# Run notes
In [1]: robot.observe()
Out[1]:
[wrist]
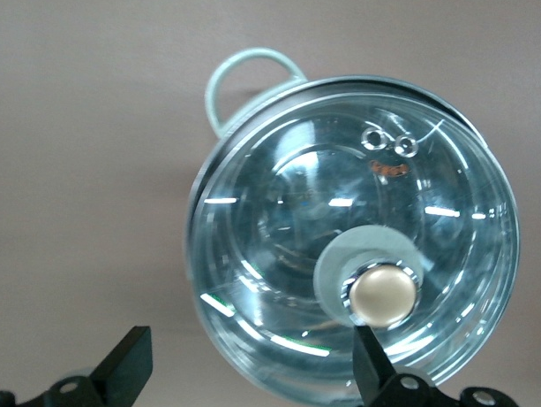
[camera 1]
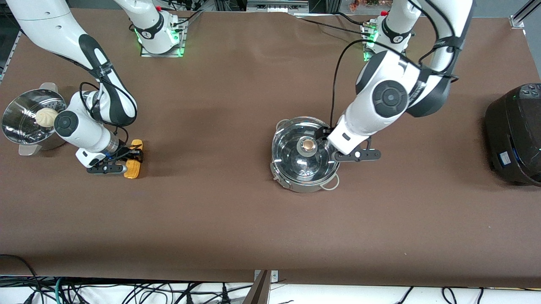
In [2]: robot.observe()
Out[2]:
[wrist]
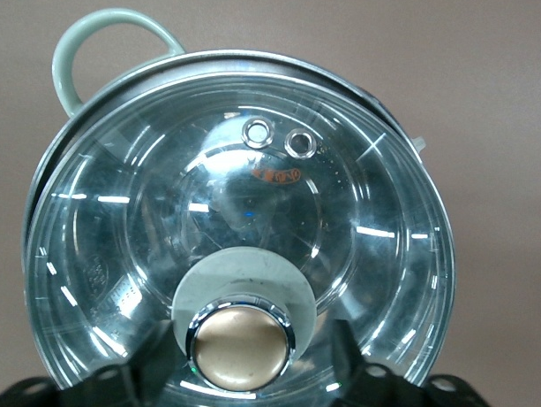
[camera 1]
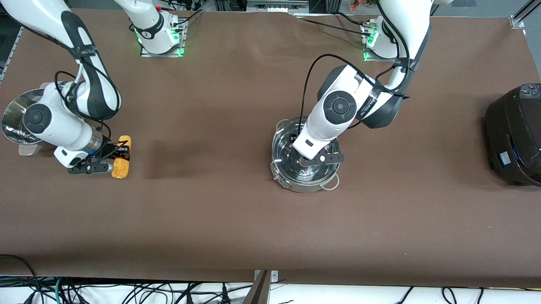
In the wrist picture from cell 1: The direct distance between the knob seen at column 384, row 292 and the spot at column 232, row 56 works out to 10.4 inches.
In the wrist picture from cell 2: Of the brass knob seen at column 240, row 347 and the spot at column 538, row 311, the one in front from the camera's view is the brass knob seen at column 240, row 347.
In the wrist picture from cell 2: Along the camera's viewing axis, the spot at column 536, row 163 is 13.3 inches out.
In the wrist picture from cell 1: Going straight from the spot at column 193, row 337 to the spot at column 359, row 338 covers 12.7 inches.
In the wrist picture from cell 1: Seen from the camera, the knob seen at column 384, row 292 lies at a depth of 7.5 inches.
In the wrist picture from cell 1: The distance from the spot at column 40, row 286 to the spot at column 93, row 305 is 2.4 inches.
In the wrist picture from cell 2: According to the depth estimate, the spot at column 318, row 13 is 11.5 inches from the camera.
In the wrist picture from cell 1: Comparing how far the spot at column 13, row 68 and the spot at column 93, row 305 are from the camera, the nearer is the spot at column 13, row 68.
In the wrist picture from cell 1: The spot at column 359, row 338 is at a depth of 5.4 inches.
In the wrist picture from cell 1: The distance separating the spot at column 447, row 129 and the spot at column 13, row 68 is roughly 15.3 inches.
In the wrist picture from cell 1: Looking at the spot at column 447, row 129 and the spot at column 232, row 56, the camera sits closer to the spot at column 447, row 129.
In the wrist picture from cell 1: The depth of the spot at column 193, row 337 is 16.2 inches.
